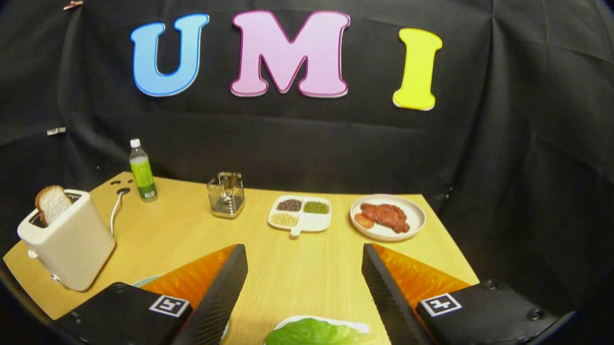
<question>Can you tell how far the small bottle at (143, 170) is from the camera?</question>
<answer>23.5 inches from the camera.</answer>
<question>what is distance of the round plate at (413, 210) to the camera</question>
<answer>Roughly 24.3 inches from the viewpoint.</answer>
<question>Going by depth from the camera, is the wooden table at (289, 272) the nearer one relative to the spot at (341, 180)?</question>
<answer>Yes.</answer>
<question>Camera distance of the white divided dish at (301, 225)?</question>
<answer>22.8 inches, roughly.</answer>
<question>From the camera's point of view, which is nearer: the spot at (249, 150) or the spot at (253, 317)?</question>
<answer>That's the spot at (253, 317).</answer>
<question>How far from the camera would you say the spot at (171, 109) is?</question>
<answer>I'd estimate 28.2 inches.</answer>
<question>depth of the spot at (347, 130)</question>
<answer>Looks like 29.3 inches.</answer>
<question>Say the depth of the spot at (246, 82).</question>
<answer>That's 26.6 inches.</answer>
